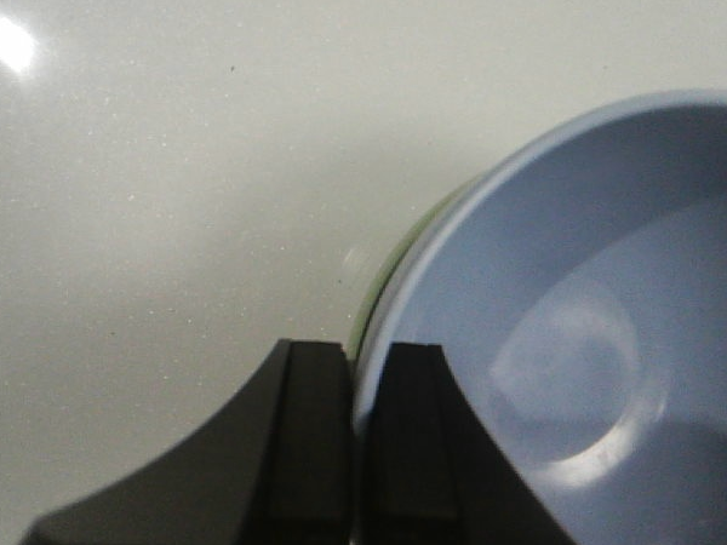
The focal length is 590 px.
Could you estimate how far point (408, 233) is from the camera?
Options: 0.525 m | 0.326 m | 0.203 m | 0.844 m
0.203 m
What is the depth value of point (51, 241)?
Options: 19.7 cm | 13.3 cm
19.7 cm
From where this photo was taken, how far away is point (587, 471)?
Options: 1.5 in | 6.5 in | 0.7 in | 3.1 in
6.5 in
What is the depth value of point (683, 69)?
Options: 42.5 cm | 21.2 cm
21.2 cm
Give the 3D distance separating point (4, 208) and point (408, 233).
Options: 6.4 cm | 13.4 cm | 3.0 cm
13.4 cm
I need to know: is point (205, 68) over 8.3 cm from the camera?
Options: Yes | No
Yes
